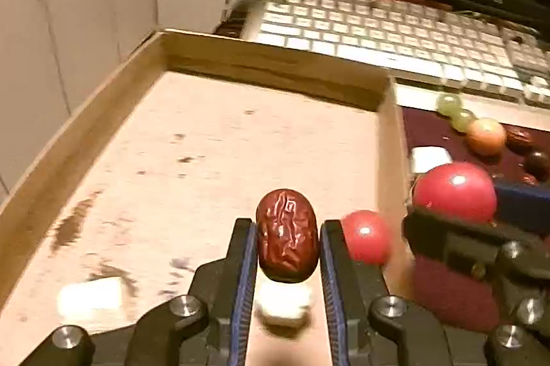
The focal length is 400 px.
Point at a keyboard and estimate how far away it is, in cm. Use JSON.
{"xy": [479, 57], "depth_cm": 39.0}
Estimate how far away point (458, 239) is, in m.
0.123
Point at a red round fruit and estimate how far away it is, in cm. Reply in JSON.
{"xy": [458, 191], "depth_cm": 13.9}
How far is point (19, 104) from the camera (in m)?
0.933
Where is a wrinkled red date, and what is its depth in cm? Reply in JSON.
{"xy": [286, 225], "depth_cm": 11.8}
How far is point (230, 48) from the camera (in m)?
0.326
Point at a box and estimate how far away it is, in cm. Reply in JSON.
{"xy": [137, 193], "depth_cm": 23.2}
